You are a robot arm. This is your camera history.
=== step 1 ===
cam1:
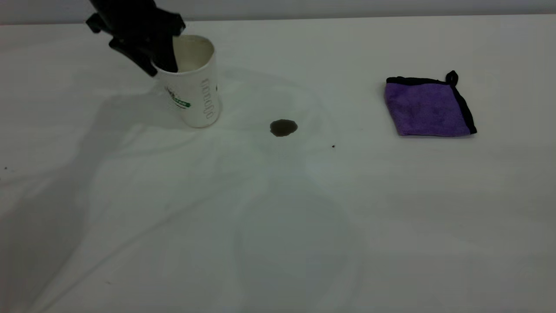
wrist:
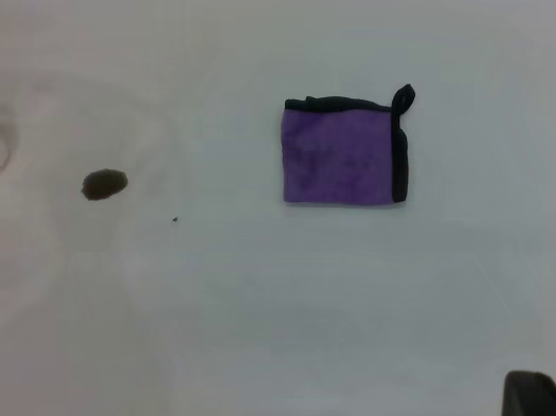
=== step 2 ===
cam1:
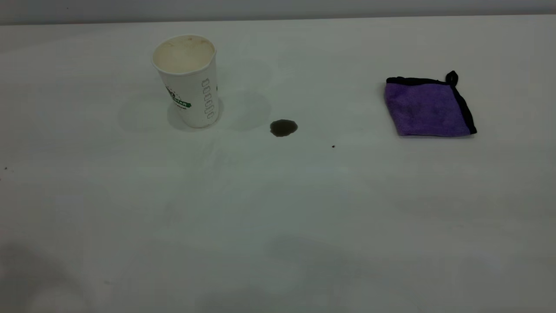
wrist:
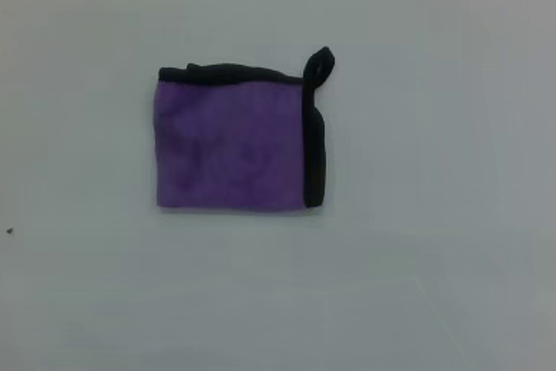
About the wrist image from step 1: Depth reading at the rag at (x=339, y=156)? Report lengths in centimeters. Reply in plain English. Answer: The image puts the rag at (x=339, y=156) at a depth of 60.2 cm.
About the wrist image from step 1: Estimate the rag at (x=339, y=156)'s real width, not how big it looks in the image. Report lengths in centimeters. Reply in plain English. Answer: The width across the rag at (x=339, y=156) works out to 11.8 cm.
